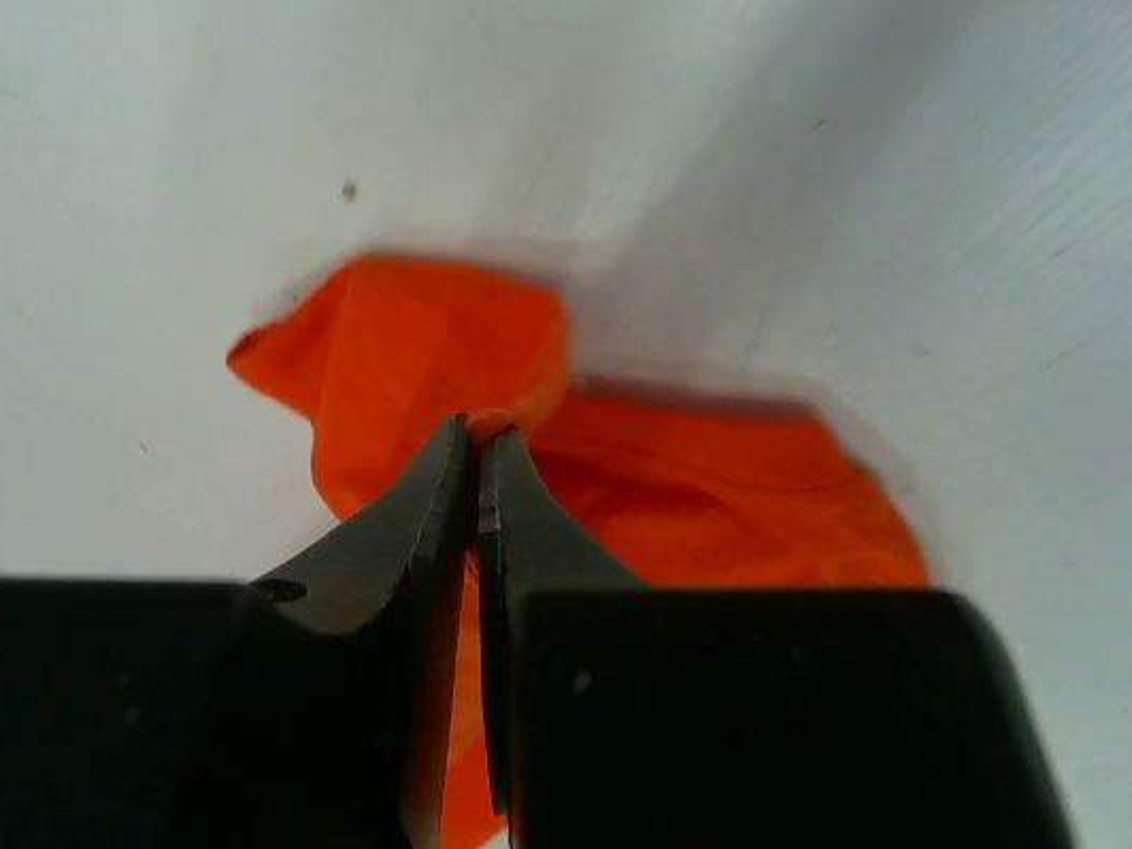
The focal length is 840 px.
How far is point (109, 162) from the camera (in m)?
0.318
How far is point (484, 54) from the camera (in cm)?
23.3
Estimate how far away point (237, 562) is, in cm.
43.1
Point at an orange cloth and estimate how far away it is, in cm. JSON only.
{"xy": [701, 498], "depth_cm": 26.8}
